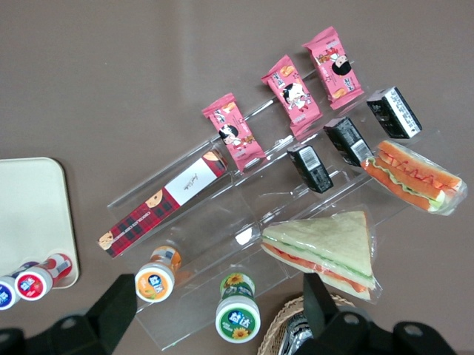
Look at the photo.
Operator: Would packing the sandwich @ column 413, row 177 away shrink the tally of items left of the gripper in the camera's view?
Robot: No.
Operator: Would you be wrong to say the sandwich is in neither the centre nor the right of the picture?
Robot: Yes.
